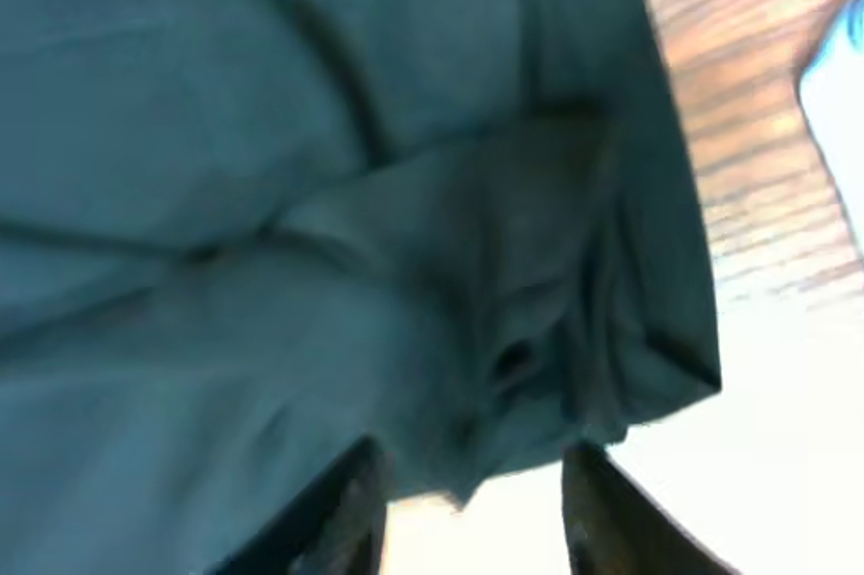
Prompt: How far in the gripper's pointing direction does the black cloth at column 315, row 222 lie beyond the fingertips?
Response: 83 millimeters

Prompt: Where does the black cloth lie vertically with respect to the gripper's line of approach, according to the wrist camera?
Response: up 14 millimeters

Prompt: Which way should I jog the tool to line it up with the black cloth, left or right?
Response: left

